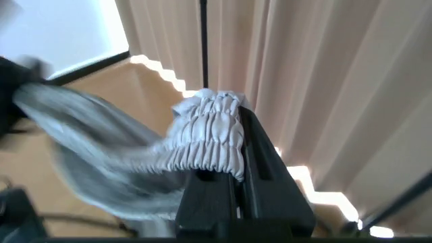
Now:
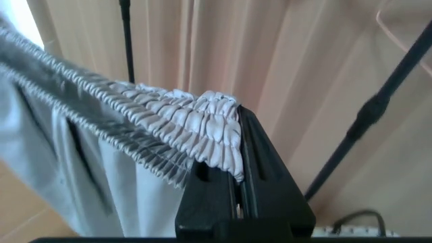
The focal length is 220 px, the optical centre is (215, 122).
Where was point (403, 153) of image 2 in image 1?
out of view
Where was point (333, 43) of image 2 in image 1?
out of view
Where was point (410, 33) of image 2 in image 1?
out of view
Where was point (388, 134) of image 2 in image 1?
out of view
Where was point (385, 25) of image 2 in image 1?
out of view
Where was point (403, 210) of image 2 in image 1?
out of view
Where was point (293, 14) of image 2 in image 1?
out of view
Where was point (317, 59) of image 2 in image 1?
out of view
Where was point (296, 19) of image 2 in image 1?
out of view
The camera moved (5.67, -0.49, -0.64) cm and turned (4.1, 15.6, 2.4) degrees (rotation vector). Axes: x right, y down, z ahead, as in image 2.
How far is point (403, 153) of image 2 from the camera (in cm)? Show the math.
Same point in image 1: out of view, so can't triangulate
Depth by eye ≈ 58.4 cm
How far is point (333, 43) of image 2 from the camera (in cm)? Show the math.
Same point in image 1: out of view, so can't triangulate
Depth by eye ≈ 55.4 cm
